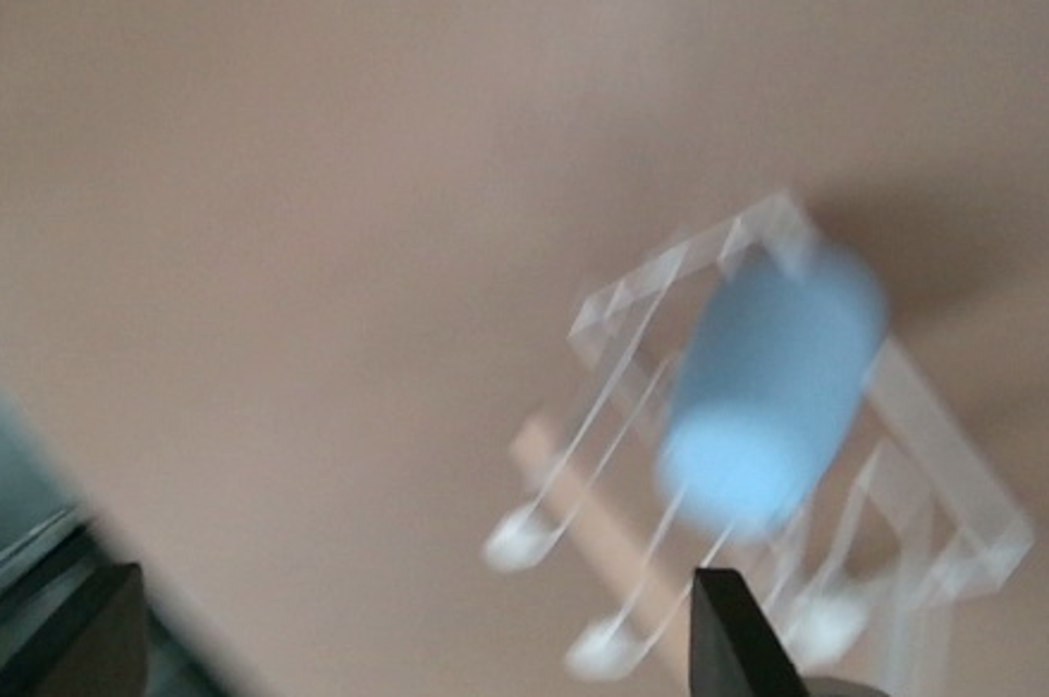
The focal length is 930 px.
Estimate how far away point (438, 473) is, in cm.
65.6
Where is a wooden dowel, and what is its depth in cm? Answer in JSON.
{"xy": [593, 526], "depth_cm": 38.1}
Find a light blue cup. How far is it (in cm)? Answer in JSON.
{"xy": [773, 383], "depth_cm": 33.4}
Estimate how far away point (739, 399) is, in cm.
33.0
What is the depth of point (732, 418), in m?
0.33
